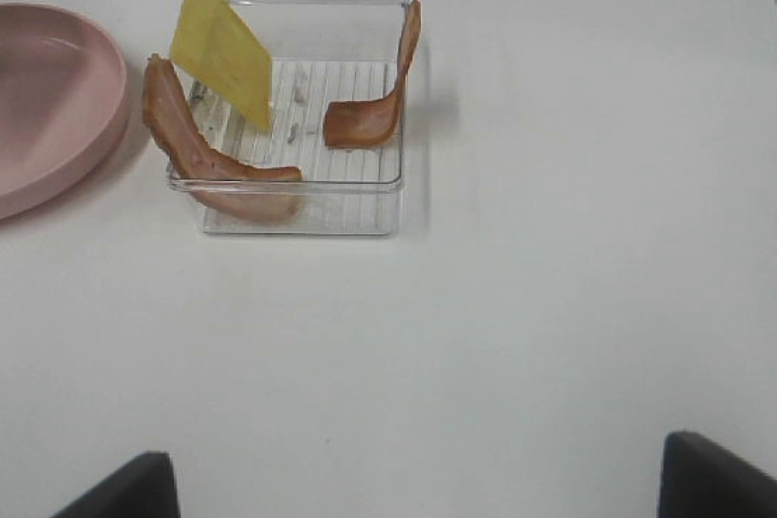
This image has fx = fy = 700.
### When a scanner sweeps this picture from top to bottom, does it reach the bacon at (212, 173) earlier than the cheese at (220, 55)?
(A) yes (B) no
(B) no

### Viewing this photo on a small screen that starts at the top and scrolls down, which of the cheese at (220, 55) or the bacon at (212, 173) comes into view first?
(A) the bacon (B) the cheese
(B) the cheese

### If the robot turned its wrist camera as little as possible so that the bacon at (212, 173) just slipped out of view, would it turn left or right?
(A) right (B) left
(A) right

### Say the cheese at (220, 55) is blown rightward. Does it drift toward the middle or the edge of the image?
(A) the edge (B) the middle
(B) the middle

